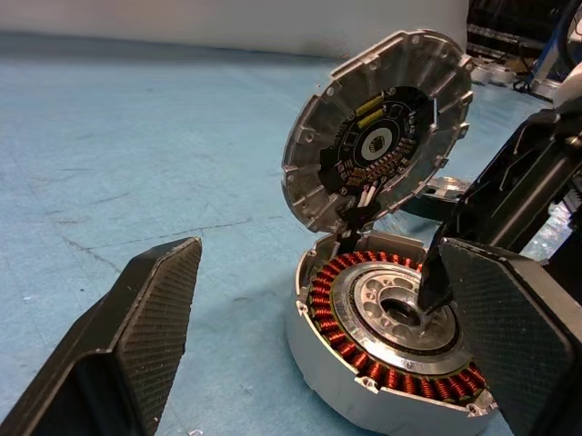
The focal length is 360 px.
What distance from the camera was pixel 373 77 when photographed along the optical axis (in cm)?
12.7

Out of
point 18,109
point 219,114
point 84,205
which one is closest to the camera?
point 84,205

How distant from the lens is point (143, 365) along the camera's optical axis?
0.220 ft

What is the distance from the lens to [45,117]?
0.296 m

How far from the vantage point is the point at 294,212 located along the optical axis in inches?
6.06

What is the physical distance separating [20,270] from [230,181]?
0.140 metres

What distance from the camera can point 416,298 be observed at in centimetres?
15.3

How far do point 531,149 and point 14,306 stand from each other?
0.669 ft

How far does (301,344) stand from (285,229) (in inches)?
3.89

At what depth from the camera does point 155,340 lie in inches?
2.87

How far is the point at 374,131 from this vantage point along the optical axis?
14.7cm

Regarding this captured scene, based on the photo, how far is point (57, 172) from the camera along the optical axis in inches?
9.20

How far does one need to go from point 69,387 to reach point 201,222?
6.51 inches

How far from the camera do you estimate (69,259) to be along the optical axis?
0.570ft

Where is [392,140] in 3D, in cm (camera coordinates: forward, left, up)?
(15.6, -4.5, 3.5)

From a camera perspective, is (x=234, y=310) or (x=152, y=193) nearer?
(x=234, y=310)

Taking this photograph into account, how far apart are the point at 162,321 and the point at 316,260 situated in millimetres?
101

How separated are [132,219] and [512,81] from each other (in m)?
1.047

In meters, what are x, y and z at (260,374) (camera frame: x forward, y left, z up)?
(0.142, 0.012, -0.062)

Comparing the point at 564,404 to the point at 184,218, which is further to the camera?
the point at 184,218

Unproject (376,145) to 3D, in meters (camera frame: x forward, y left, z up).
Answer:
(0.153, -0.037, 0.032)

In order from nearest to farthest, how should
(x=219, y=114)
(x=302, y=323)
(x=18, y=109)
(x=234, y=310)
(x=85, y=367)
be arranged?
1. (x=85, y=367)
2. (x=302, y=323)
3. (x=234, y=310)
4. (x=18, y=109)
5. (x=219, y=114)

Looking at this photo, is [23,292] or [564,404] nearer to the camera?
[564,404]
